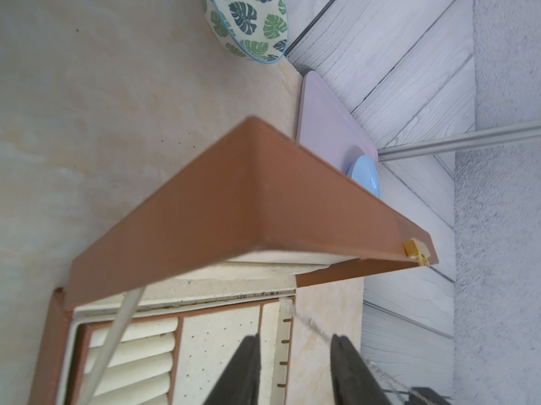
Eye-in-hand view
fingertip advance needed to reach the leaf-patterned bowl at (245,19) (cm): 29.5
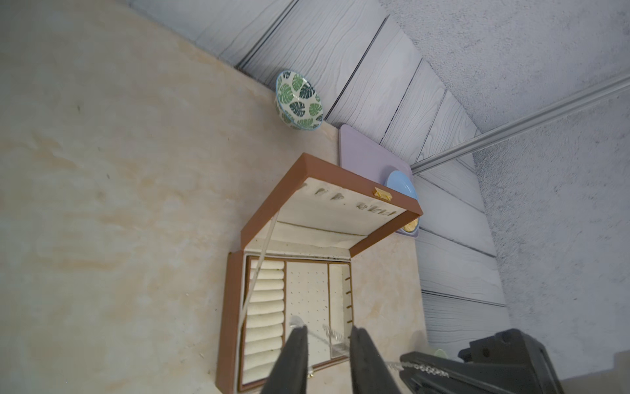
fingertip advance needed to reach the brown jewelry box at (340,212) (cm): 21.7
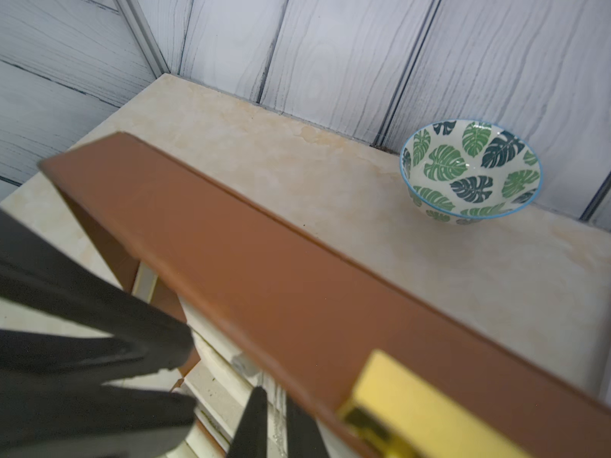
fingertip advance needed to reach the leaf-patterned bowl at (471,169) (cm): 22.0
